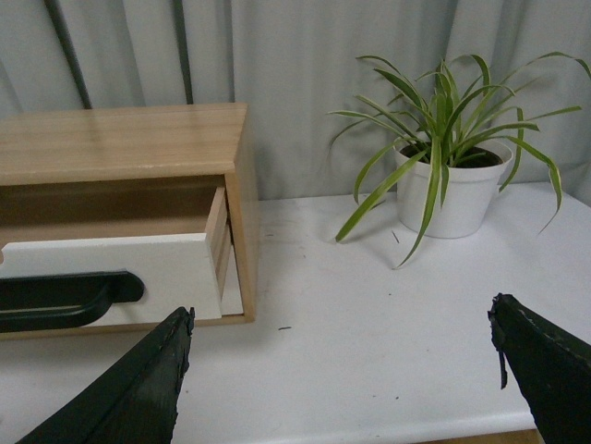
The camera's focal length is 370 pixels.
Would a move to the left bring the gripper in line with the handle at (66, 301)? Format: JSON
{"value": true}
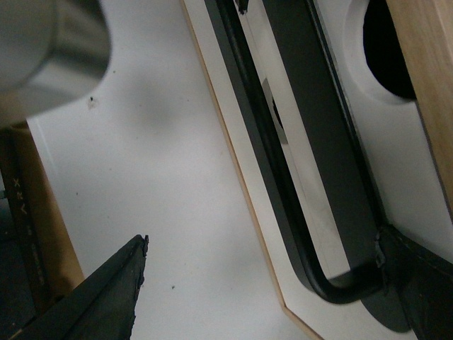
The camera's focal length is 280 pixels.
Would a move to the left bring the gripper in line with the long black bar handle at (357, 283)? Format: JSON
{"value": false}
